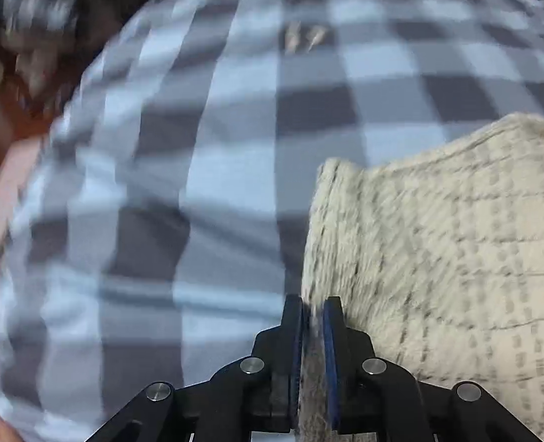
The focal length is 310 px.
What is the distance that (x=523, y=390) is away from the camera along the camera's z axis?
11.1 cm

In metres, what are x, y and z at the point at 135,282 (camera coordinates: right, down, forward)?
(-0.109, 0.048, 0.224)

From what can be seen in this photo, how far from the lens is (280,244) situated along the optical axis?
0.695 ft

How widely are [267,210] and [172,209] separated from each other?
8.2 cm

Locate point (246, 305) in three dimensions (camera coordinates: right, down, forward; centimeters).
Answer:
(-1.8, 5.5, 19.8)

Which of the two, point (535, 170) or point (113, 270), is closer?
point (535, 170)

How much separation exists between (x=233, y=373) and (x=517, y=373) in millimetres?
159

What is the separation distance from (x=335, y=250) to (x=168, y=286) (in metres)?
0.132

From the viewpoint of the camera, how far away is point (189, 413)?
70 mm

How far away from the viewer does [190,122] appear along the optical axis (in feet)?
0.972

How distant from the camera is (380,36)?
0.312 metres

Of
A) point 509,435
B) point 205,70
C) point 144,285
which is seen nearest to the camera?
point 509,435

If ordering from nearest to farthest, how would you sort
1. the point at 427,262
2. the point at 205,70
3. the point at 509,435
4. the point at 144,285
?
the point at 509,435, the point at 427,262, the point at 144,285, the point at 205,70

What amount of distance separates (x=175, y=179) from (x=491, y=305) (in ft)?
0.844

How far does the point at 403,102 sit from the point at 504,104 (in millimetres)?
112

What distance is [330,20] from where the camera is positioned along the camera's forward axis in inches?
13.70

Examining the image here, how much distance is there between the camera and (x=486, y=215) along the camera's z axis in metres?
0.162

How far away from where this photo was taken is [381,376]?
0.245 ft

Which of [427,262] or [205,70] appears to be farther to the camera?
[205,70]

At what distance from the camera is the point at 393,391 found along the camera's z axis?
68mm

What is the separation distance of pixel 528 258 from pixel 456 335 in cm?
7.4

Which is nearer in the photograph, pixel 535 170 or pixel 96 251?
pixel 535 170

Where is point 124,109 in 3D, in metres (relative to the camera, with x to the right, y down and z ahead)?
(-0.188, -0.137, 0.336)
